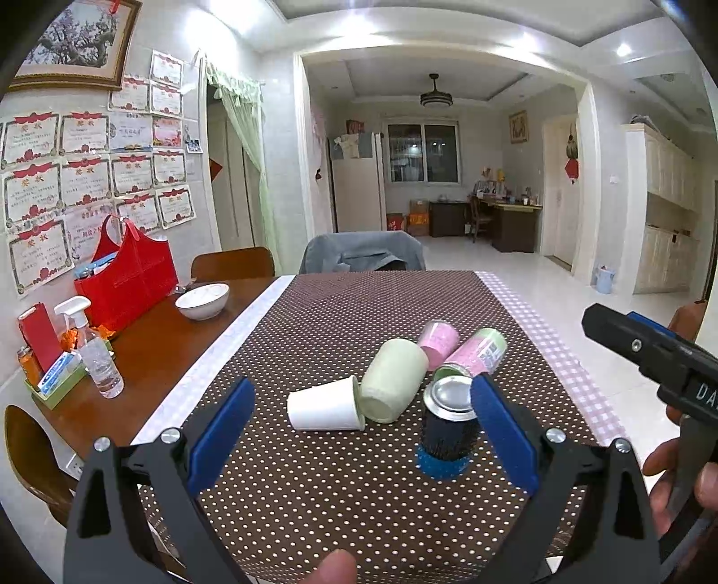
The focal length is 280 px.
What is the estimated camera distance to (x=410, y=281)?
0.805 metres

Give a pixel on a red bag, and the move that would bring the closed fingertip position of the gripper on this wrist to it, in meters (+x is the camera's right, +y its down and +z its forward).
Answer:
[126,279], offset (-0.768, -0.107, 0.530)

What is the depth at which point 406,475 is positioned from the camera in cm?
26.5

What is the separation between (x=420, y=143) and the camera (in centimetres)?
442.3

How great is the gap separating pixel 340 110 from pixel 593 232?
4248 millimetres

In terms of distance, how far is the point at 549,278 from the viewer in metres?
2.704

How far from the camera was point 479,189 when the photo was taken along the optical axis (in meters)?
4.498

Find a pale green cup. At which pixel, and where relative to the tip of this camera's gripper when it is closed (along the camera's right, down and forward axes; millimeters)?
(393,380), offset (41, 63, 202)

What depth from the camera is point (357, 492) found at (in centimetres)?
24.6

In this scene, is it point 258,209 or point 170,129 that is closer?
point 170,129

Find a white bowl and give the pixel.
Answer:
[202,301]

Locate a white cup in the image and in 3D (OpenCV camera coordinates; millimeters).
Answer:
(326, 409), at (-41, 127, 306)

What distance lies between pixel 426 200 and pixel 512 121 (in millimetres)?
2309

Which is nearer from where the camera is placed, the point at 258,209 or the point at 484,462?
the point at 484,462

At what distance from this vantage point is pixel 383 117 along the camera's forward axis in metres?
4.218

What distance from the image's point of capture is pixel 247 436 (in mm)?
321

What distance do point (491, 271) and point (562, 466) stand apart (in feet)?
10.879

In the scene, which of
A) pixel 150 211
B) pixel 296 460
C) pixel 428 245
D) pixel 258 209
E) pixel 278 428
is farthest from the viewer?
pixel 428 245

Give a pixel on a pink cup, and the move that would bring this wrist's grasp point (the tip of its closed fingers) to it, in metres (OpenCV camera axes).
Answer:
(438, 342), offset (0.121, 0.029, 0.288)

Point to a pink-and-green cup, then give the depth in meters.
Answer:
(476,355), 0.357 meters

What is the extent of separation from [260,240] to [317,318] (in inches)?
81.99

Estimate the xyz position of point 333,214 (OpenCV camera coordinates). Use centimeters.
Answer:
(-39.9, -125.8, 385.0)

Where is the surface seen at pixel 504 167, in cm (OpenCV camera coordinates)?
(270.7, -252.3, 426.9)
